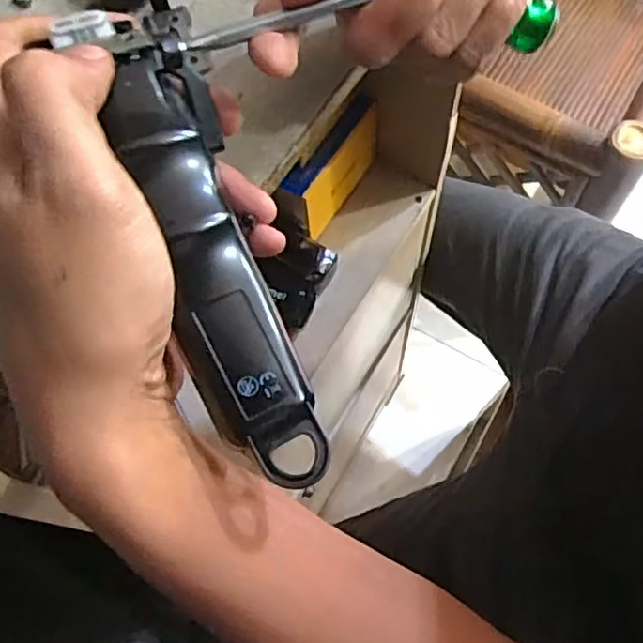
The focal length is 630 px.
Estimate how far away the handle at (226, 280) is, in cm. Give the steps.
Edge pixels: (145, 21), (307, 487)
Actual span ≈ 16.8 cm
Span in the image = sqrt((307 - 145)^2 + (487 - 21)^2) = 493 px
Distance = focal length * actual span / span in the image = 630 * 16.8 / 493 = 21.5 cm
